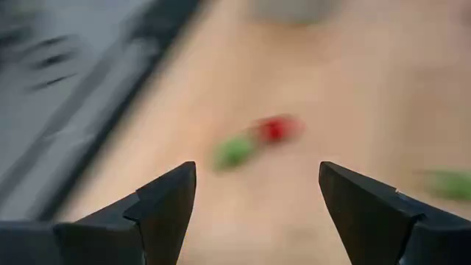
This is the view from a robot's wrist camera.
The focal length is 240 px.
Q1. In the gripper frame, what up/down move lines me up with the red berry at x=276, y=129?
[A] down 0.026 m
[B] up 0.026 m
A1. A

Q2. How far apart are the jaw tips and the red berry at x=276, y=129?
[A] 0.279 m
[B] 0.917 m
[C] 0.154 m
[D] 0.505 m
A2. C

